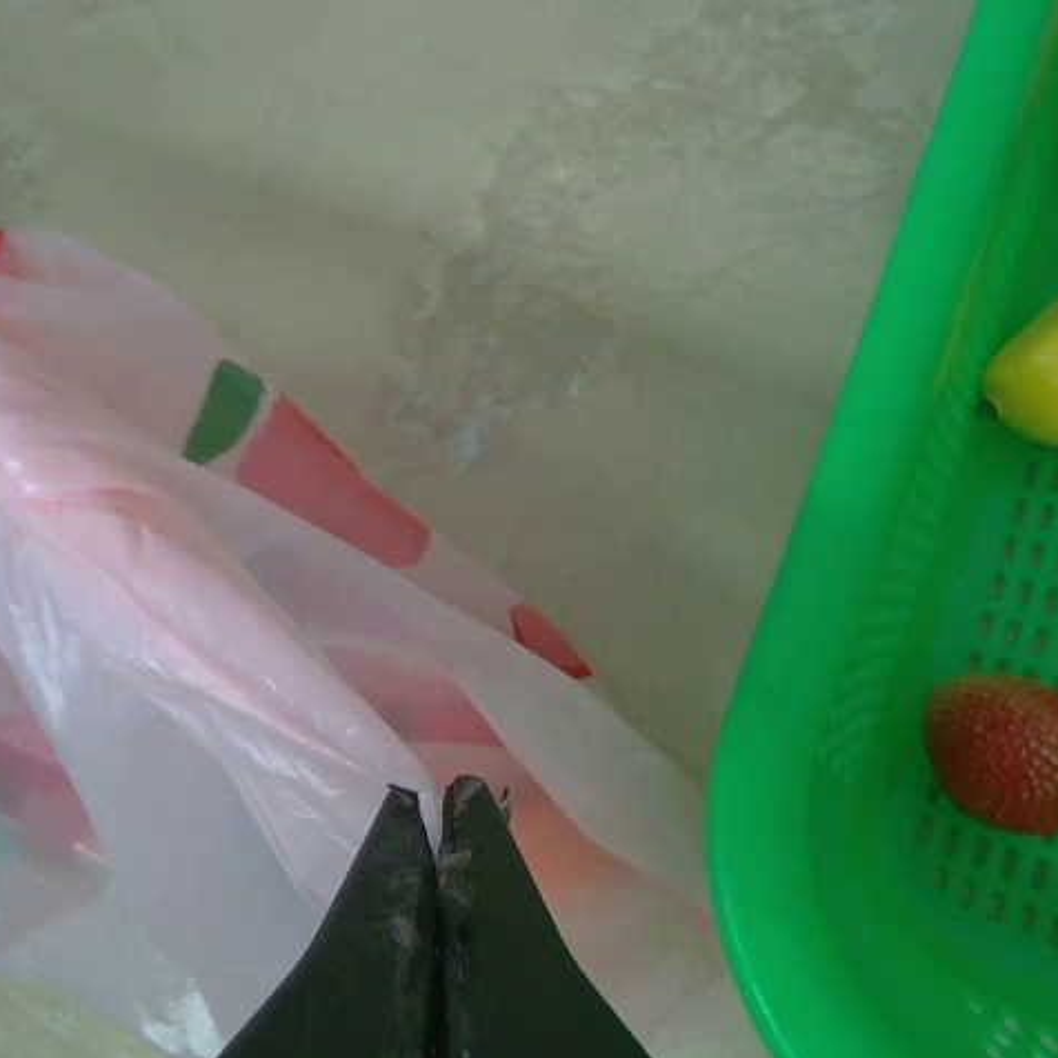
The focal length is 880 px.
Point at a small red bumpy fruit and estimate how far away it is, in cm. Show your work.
Location: (1016, 745)
Endpoints: (981, 819), (1032, 681)
Size in pixels = sqrt((1032 - 981)^2 + (819 - 681)^2) = 147 px
Actual size: about 3.5 cm
Depth = focal length * actual size / size in pixels = 880 * 3.5 / 147 = 21.0 cm
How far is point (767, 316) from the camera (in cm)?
29.5
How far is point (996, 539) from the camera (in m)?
0.24
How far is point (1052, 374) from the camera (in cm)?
22.3
